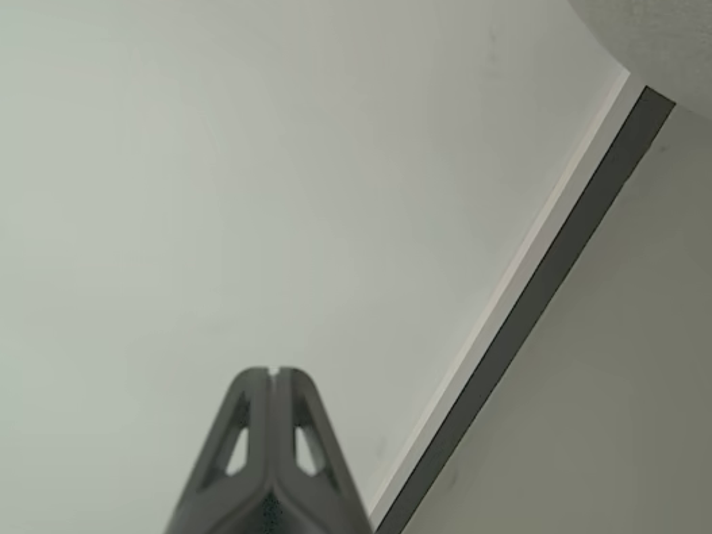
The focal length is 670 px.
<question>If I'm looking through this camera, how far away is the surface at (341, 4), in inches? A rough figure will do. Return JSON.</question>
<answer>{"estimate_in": 24}</answer>
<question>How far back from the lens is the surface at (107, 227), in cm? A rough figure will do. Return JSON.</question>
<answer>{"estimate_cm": 65}</answer>
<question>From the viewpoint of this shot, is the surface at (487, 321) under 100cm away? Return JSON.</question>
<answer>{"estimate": true}</answer>
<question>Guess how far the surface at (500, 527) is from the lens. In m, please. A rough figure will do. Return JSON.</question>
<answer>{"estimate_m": 0.76}</answer>
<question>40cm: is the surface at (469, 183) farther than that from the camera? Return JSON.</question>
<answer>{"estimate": true}</answer>
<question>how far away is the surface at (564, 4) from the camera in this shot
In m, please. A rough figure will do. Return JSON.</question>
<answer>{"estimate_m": 0.65}</answer>
